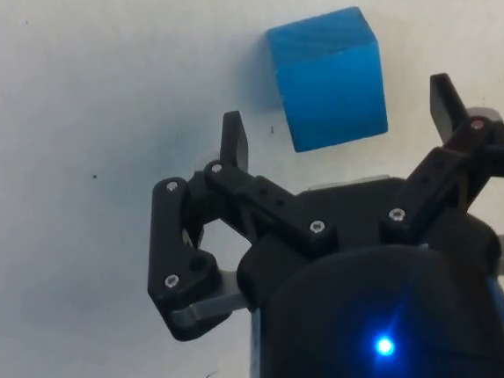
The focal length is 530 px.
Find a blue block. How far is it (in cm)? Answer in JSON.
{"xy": [326, 61], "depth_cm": 25.0}
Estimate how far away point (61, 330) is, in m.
0.421
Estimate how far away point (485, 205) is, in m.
0.373
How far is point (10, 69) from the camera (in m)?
0.294
